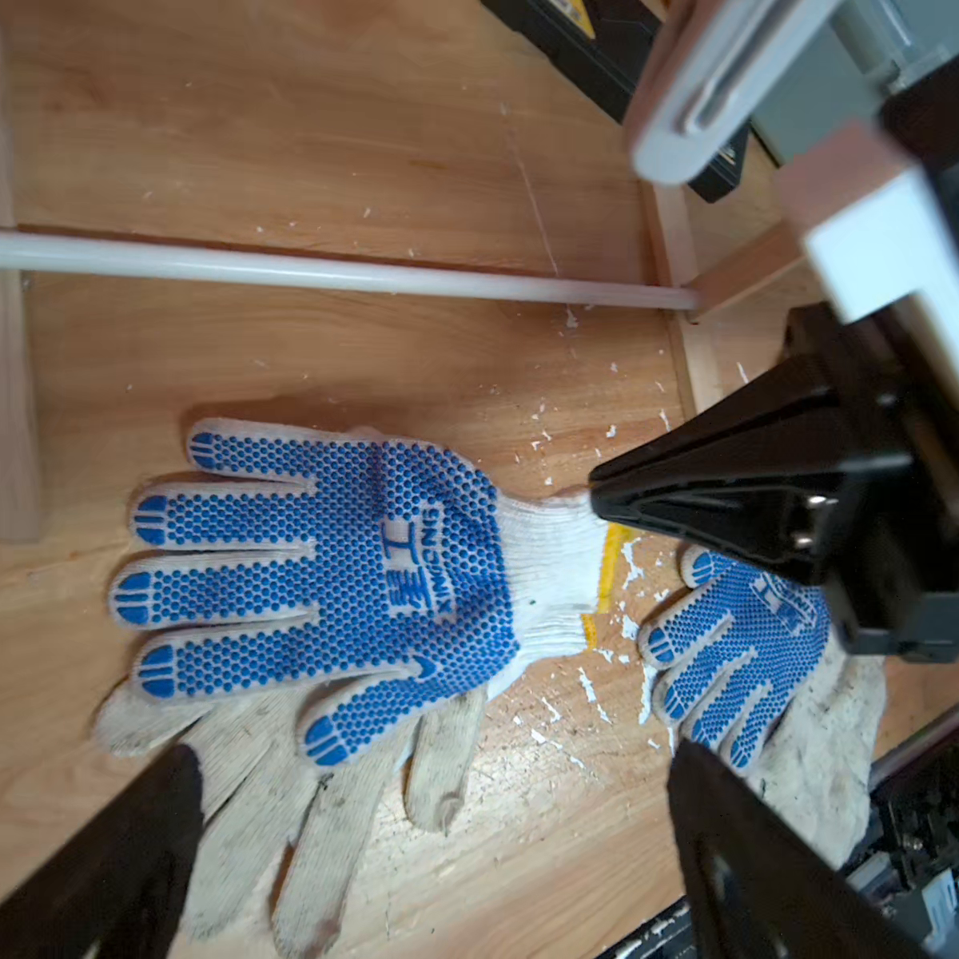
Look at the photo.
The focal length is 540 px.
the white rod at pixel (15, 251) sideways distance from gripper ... Left by 7 inches.
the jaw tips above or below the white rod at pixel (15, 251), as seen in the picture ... Below.
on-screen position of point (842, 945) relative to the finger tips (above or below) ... Below.
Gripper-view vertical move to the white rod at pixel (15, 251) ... Up.
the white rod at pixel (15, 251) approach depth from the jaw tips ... 7 inches.
